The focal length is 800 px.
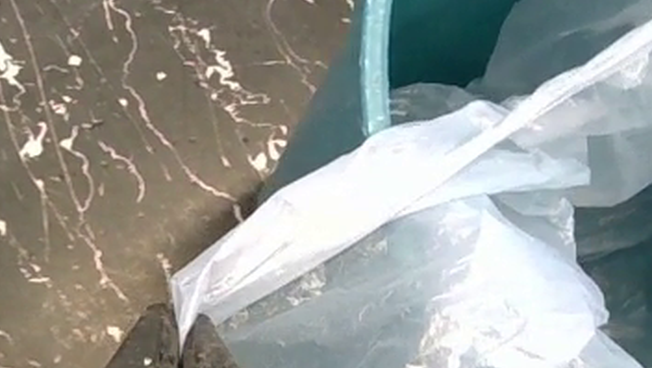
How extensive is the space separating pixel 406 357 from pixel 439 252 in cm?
2.1

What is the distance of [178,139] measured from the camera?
44.2 cm

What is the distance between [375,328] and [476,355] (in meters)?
0.018

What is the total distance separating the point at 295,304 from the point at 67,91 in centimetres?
32.3

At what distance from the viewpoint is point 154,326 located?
12.8 cm

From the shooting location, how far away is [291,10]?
0.485 m

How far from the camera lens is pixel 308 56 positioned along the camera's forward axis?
480 mm

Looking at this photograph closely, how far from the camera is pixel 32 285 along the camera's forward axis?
39.7 centimetres

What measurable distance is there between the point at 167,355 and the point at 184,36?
0.365m

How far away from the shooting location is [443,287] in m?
0.148

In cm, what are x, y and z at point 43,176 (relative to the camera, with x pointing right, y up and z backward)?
(-15.2, 0.4, -41.4)

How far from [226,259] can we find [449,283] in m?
0.040

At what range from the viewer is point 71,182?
418 mm

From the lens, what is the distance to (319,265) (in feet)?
0.489

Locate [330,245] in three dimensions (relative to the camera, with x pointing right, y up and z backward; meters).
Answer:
(0.000, -0.011, -0.145)

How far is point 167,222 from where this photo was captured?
42.7 centimetres

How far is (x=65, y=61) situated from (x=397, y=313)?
34.2 cm

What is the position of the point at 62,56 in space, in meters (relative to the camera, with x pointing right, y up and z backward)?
(-0.148, 0.072, -0.436)
